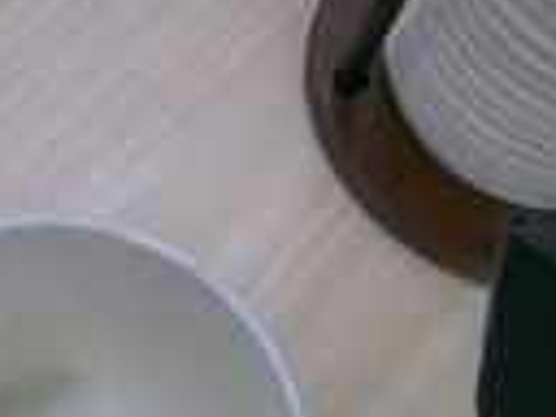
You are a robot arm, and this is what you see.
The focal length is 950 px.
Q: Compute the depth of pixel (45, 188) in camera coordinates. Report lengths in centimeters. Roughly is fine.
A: 22 cm
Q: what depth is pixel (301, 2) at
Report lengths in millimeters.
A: 250 mm
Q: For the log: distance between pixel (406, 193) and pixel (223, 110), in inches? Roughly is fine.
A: 2 in
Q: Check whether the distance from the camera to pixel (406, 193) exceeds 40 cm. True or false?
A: false
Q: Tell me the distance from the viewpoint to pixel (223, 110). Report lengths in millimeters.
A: 235 mm
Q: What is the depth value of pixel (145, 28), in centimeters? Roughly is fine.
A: 24 cm
